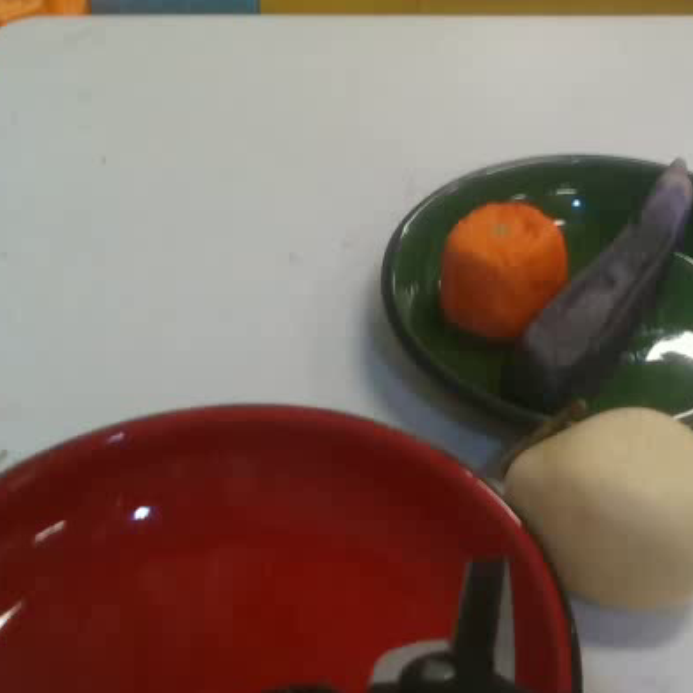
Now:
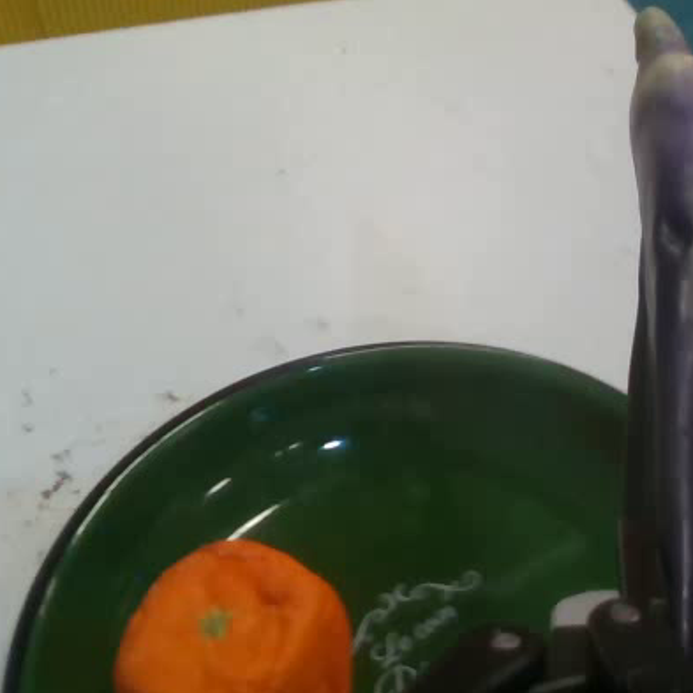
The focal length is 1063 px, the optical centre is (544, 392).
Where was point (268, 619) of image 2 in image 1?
[527, 232]
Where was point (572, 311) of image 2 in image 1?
out of view
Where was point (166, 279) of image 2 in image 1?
[490, 127]
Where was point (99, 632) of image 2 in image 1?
[432, 253]
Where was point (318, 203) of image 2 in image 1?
[589, 106]
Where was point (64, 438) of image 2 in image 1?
[421, 186]
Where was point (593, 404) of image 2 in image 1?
out of view
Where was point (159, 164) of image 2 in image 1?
[496, 75]
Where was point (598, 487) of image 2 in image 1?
out of view
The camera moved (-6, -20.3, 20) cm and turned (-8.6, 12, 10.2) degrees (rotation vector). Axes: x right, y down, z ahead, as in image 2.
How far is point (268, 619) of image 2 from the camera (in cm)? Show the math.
In image 1: (527, 232)
Lens distortion: small
Without the rotation = (527, 232) rotated by (8.6, -12, -10.2) degrees = (251, 83)
Shift in y = 83 - 619 = -536 px
Pixels from centre = 83 - 392 = -309 px
Depth = (focal length * move down - pixels from centre * move ahead) / shift = (1063 * (-20.3) - (-309) * 20) / (-536) = (-21578.9 - (-6180)) / (-536) = -15398.9 / (-536) = 28.7 cm
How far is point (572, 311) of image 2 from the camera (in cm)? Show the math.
In image 1: out of view, so can't triangulate
Estimated depth ≈ 44.5 cm
